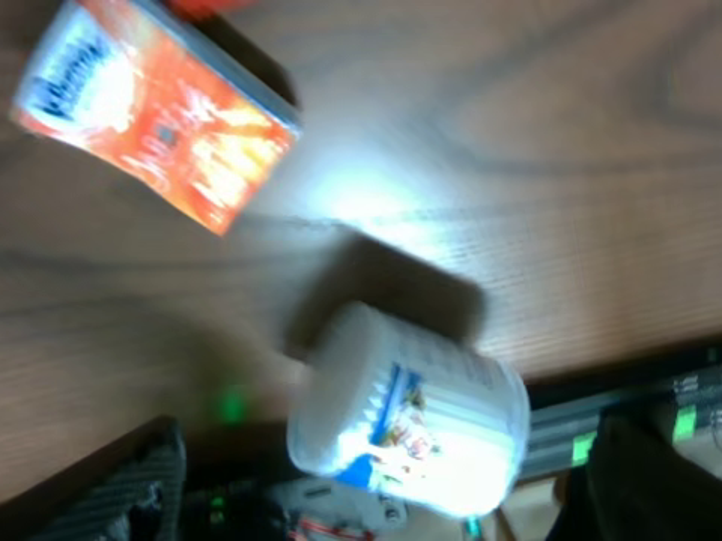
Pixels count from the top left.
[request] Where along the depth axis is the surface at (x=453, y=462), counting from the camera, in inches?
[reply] Estimated at 7.9 in.
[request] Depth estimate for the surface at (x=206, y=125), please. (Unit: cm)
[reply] The surface at (x=206, y=125) sits about 15.8 cm away.
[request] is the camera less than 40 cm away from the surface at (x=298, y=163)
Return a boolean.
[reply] true
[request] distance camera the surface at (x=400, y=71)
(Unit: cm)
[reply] The camera is 18.4 cm from the surface at (x=400, y=71).
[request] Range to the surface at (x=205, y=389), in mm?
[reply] 263 mm or so.
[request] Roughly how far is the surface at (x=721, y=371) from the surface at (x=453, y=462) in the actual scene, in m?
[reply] I get 0.193 m.
